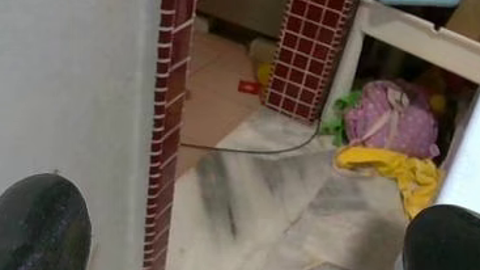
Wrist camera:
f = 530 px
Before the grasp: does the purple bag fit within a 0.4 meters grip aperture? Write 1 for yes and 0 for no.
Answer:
1
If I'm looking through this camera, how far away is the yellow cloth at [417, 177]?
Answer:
1.45 meters.
